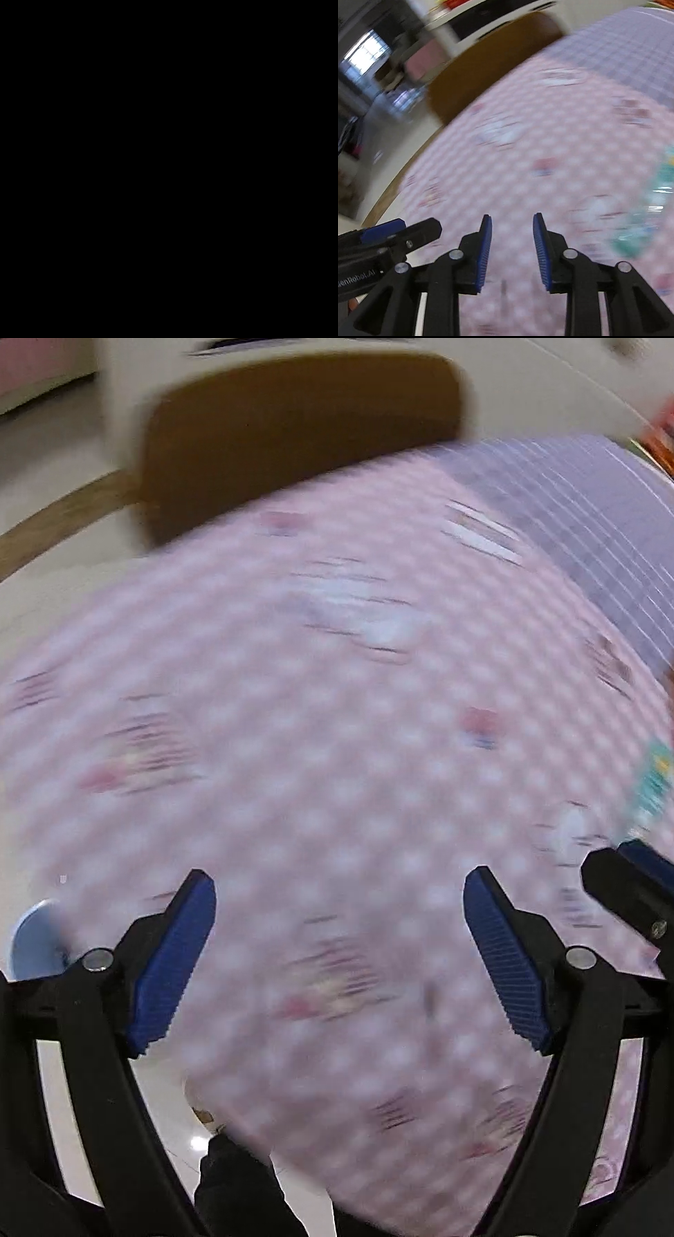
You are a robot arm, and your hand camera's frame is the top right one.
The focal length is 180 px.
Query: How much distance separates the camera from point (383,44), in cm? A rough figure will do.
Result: 355 cm.
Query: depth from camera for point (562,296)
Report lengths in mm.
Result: Depth: 155 mm.
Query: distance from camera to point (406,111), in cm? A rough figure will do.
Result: Depth: 239 cm.
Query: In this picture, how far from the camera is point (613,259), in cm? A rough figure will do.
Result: About 15 cm from the camera.
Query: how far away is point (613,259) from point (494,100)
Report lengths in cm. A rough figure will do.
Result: approx 33 cm
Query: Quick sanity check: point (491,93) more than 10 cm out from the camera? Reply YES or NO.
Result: YES
